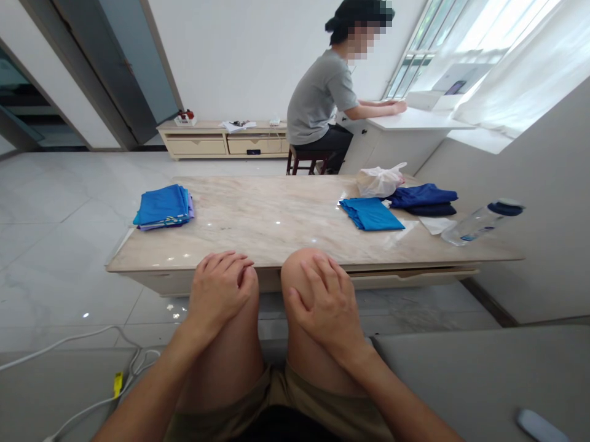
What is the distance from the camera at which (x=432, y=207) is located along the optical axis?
881mm

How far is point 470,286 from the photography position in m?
1.099

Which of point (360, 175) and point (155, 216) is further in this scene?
point (360, 175)

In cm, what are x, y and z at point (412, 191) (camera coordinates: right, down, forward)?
(50.4, -17.3, 92.6)

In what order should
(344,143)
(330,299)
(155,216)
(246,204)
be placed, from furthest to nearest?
(344,143) → (246,204) → (155,216) → (330,299)

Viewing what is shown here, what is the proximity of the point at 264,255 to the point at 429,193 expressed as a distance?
30.80 inches

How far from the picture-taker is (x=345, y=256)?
636 millimetres

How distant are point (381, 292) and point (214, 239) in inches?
36.70

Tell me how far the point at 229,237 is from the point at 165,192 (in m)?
0.370

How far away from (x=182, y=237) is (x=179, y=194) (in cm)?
23.7

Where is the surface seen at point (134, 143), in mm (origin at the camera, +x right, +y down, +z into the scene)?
(-2145, -1375, 2280)

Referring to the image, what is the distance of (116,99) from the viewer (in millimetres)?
1883

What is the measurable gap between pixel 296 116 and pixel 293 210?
868 millimetres

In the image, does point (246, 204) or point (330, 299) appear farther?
point (246, 204)

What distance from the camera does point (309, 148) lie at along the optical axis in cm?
135.6

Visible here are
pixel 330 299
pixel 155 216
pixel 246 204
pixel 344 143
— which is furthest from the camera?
pixel 344 143

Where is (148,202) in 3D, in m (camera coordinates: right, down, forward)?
(-0.560, -0.094, 0.657)

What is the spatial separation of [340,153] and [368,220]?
98.0 cm

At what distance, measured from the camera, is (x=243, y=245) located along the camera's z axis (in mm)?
627

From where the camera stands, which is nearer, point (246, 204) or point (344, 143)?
point (246, 204)

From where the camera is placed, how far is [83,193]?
4.760ft

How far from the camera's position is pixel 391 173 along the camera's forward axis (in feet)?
2.828

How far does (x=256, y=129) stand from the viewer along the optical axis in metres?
1.902
